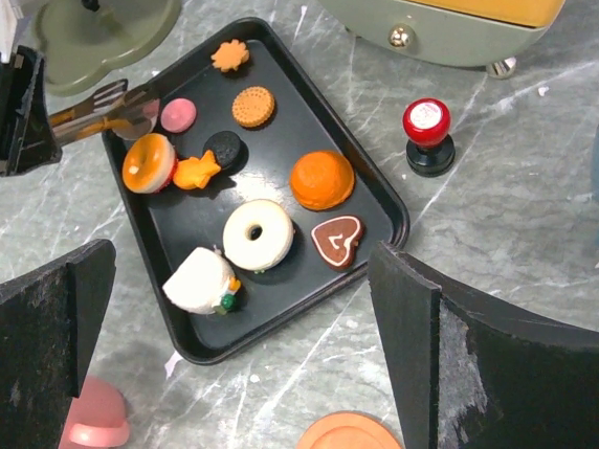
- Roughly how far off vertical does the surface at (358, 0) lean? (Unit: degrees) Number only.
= 0
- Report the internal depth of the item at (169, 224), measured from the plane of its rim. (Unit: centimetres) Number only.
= 2.3
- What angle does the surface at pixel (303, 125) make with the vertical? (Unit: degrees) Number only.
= 90
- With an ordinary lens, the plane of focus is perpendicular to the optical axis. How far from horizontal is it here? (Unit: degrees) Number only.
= 25
